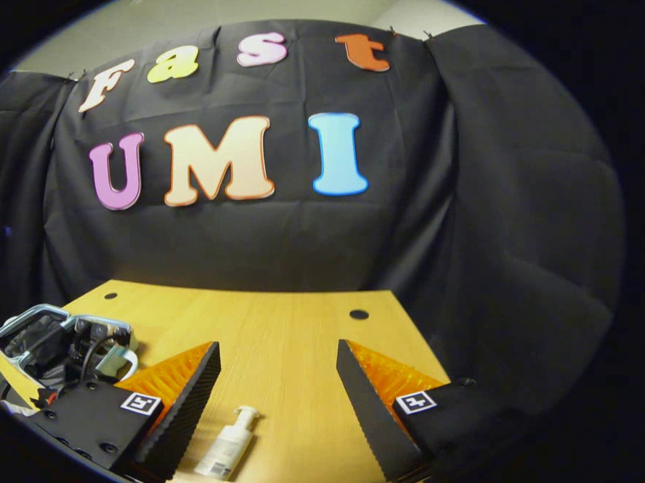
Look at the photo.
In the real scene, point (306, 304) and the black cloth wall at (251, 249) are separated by 0.270 meters, point to point.
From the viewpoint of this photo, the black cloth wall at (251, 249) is 0.735 meters away.
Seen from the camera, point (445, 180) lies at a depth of 0.725 meters.
